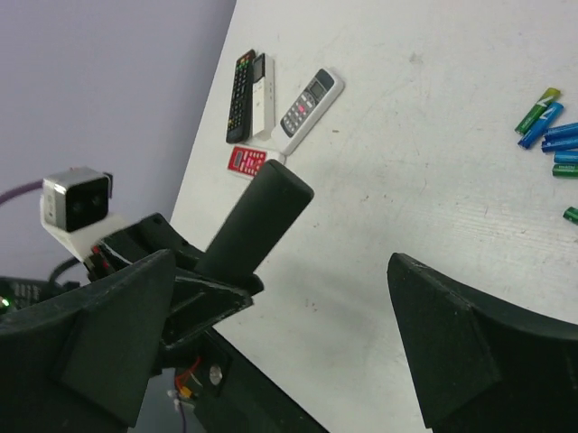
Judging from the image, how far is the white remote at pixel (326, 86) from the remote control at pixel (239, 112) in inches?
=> approximately 7.5 inches
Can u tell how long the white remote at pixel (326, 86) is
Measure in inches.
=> approximately 5.3 inches
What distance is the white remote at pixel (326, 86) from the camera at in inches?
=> approximately 19.3 inches
